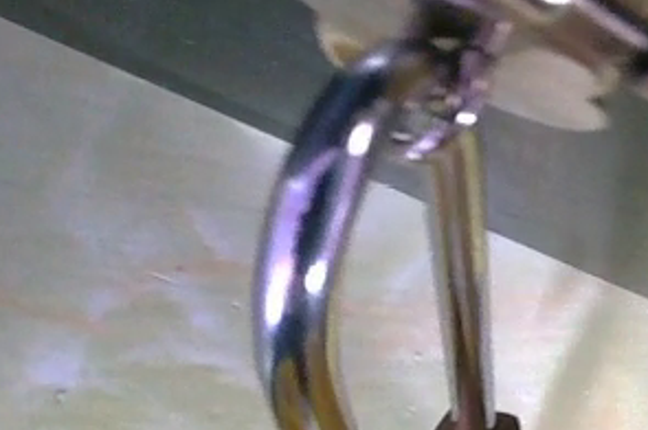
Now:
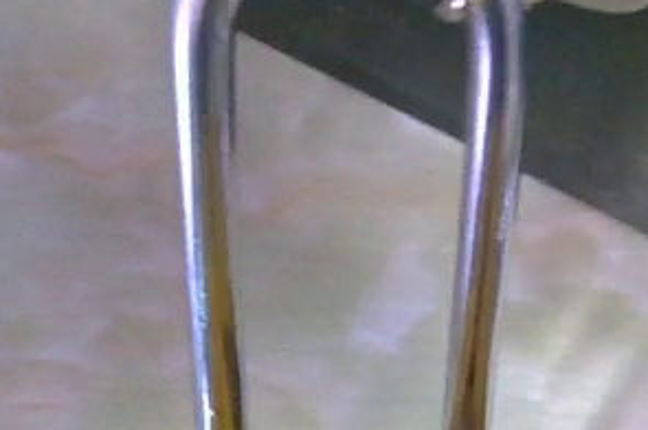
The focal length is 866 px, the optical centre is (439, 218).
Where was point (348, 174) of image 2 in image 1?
out of view
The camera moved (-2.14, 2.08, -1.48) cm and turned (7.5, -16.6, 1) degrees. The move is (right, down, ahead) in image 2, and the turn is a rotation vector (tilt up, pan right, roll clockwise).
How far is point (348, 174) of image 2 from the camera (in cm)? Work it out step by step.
Match in image 1: out of view, so can't triangulate
Estimated depth ≈ 11.0 cm
